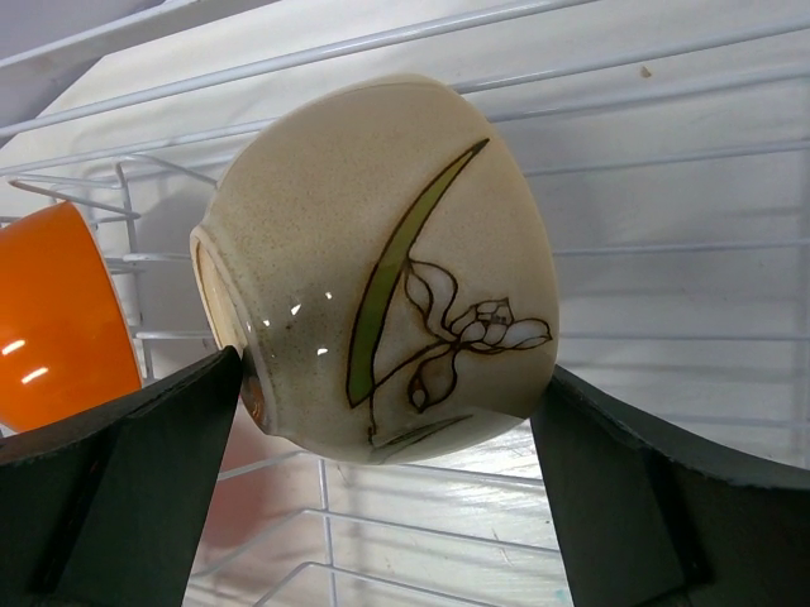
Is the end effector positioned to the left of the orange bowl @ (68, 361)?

no

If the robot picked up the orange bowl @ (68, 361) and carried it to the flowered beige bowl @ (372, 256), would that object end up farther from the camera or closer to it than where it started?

closer

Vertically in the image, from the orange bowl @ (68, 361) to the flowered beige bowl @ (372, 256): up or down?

up

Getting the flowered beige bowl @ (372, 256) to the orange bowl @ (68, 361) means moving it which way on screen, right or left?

left

